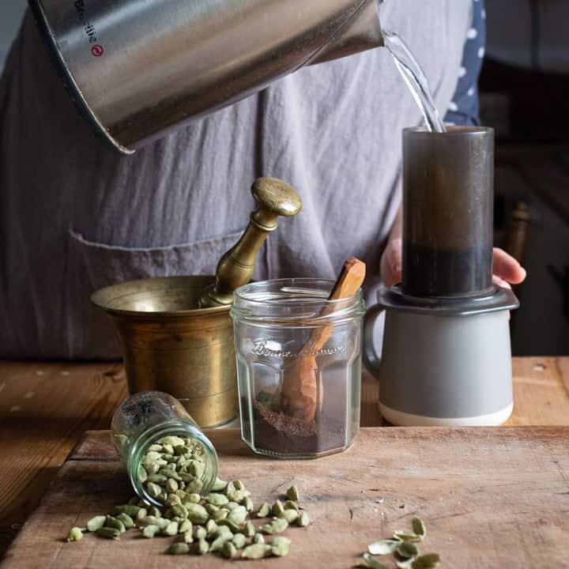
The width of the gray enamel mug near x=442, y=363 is 104 mm.
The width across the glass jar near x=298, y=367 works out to 83 mm.
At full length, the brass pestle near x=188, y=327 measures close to 172 mm.
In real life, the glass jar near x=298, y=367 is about 121 mm long.
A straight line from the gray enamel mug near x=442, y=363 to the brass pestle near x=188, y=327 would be 181 mm long.
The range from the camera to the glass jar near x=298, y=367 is 916 mm.
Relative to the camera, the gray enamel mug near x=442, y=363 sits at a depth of 957 mm.
